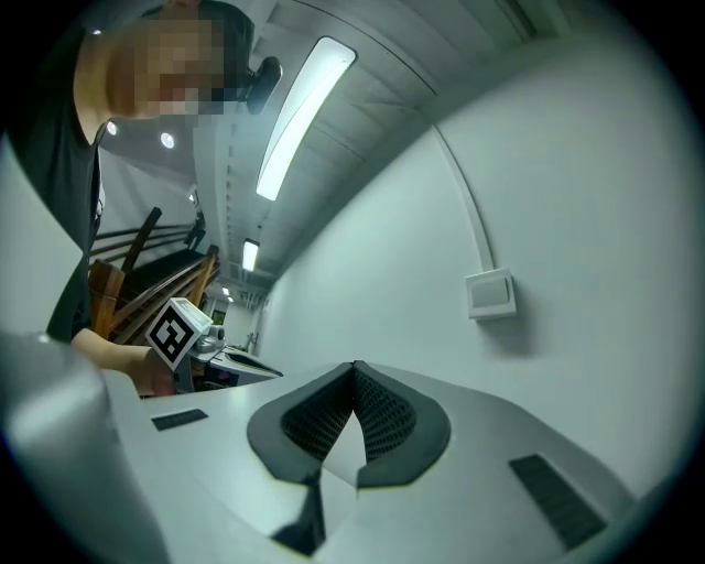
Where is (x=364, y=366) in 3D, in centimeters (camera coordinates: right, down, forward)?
(0.7, 5.2, 9.6)

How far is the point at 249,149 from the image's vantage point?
1.106m

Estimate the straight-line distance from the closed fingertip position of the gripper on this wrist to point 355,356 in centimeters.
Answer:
51.0

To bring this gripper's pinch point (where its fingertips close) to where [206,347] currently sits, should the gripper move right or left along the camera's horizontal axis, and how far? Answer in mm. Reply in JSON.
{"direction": "left", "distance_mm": 188}

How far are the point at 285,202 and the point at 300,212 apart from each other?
0.671ft

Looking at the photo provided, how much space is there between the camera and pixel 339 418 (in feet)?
0.282

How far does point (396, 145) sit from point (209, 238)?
288.0 centimetres

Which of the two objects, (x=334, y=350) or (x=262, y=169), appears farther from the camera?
(x=262, y=169)

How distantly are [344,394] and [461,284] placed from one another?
362mm

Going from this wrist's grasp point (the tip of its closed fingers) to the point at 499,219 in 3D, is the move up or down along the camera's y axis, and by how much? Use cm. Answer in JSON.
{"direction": "up", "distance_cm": 19.4}

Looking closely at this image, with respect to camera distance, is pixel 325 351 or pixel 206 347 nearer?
pixel 206 347

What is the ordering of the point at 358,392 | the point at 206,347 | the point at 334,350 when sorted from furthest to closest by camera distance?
the point at 334,350
the point at 206,347
the point at 358,392

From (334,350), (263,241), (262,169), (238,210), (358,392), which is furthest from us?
(263,241)

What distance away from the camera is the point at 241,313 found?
3.884m

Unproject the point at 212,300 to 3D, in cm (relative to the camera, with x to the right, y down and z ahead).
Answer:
(-382.1, 50.9, 374.7)

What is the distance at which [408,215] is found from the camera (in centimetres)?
56.9

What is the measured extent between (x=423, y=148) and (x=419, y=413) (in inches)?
35.48

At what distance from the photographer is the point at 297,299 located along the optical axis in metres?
1.425

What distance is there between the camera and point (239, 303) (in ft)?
12.827

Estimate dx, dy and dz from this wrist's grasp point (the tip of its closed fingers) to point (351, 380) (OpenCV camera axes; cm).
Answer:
(0.7, 0.9, -1.1)

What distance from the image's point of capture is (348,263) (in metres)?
0.835

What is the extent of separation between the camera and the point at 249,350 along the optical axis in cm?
328.3

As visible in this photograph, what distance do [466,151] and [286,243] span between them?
2.574m

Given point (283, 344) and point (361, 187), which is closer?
point (361, 187)

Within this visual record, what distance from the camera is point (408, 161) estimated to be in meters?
0.670

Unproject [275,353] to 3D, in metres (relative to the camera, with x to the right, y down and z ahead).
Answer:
(-0.786, 0.740, 1.557)

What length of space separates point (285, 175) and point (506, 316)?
1.347m
